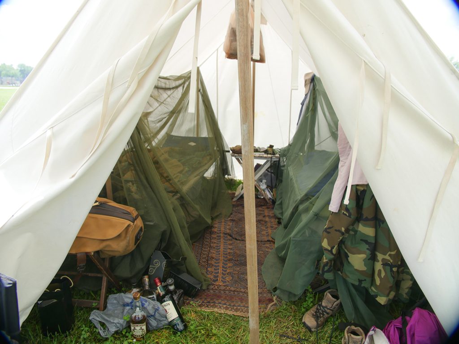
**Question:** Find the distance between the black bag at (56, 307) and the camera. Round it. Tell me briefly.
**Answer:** Approximately 6 ft.

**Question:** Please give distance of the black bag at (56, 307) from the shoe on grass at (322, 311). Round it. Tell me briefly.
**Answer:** About 4 ft.

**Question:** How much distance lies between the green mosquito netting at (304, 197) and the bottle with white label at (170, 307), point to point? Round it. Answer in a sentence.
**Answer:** I'd say 3 ft.

